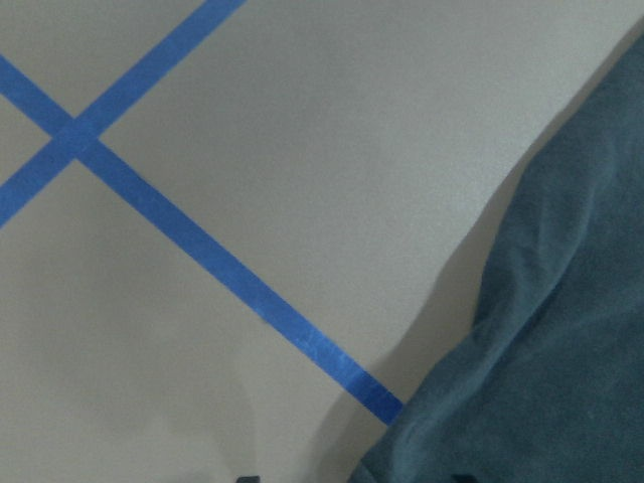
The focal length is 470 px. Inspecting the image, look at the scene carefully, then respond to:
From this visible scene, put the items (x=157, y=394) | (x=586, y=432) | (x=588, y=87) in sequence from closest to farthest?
1. (x=157, y=394)
2. (x=586, y=432)
3. (x=588, y=87)

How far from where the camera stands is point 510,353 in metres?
0.18

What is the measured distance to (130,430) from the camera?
0.16 meters

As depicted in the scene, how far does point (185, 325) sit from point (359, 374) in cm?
6.5

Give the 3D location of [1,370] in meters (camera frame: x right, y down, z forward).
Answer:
(-0.104, 0.041, 0.151)

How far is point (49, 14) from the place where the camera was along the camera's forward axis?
0.544ft

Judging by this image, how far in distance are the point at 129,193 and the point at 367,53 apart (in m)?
0.11

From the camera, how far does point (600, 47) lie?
21.2 centimetres

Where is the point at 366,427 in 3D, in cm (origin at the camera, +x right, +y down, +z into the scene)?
(1.6, 6.7, 17.1)

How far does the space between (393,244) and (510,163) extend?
62 millimetres

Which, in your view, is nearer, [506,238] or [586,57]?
[506,238]

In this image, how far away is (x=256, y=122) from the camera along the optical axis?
0.18 meters

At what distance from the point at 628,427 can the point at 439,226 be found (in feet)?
0.35

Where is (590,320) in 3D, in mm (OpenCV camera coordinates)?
(106, 30, 185)

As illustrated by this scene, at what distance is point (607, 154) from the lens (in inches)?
7.65

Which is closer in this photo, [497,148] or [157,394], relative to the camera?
[157,394]

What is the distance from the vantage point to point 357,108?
0.18 metres

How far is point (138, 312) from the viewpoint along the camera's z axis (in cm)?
16.1

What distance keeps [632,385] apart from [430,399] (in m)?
0.09

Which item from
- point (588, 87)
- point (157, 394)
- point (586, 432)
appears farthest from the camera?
point (588, 87)

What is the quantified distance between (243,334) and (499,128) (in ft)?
0.44

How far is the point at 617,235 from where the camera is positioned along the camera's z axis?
0.628 ft

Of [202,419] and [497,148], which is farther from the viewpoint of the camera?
[497,148]
